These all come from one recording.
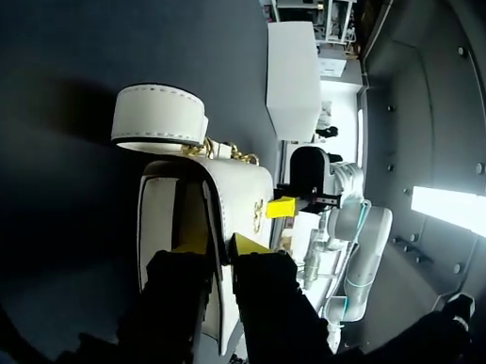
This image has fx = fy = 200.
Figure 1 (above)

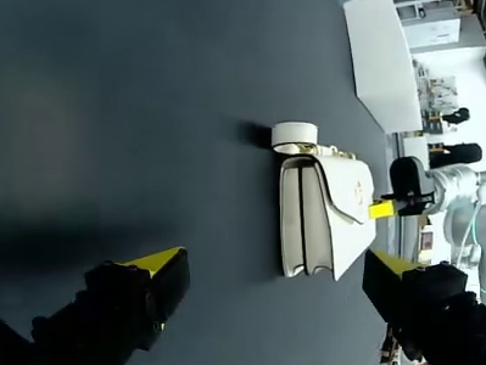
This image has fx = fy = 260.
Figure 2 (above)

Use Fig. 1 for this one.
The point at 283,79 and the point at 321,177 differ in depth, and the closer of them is the point at 321,177.
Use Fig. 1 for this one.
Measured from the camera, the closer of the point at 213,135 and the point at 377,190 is the point at 213,135.
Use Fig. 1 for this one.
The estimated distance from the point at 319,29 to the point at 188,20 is 422 centimeters.
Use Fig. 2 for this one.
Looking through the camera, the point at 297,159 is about 26 centimeters away.
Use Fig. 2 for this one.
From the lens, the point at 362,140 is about 56 centimeters away.
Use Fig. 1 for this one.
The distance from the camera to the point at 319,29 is 285 centimeters.
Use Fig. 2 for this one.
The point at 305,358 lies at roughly 32 centimeters from the camera.
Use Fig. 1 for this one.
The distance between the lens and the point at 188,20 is 13 centimeters.
